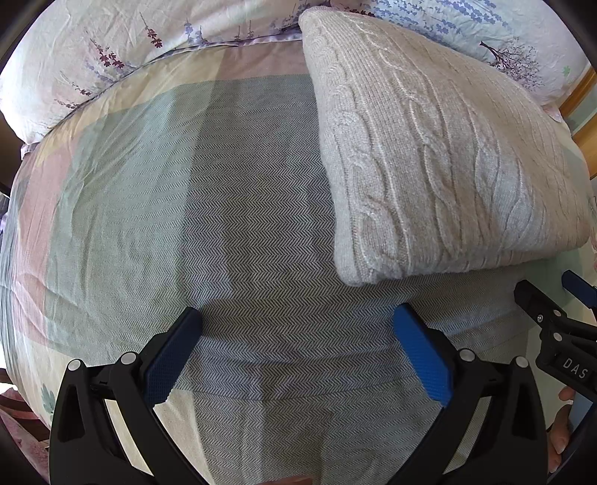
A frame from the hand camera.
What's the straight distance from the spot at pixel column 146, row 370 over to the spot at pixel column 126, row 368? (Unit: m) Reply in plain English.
The direct distance between the spot at pixel column 146, row 370 and the spot at pixel column 126, row 368 works out to 0.007 m.
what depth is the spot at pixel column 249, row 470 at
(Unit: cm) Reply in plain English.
The range from the camera to the spot at pixel column 249, row 470 is 11.2 cm.
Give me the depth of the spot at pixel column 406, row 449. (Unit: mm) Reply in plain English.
The depth of the spot at pixel column 406, row 449 is 113 mm.
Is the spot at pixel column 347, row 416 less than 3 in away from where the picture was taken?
no
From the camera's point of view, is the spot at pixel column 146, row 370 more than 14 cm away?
no
